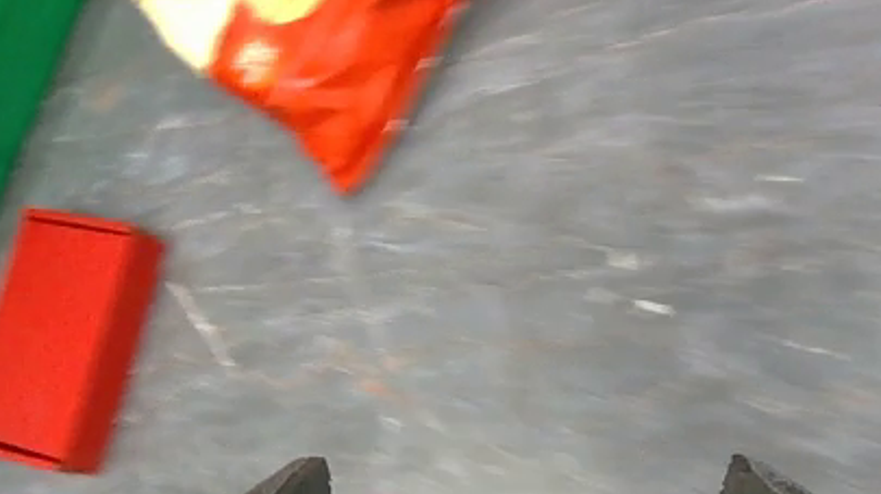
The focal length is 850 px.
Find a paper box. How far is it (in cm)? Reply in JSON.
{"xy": [57, 338], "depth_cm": 43.3}
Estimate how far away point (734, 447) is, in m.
0.344
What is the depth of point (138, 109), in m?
0.483
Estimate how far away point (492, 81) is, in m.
0.413
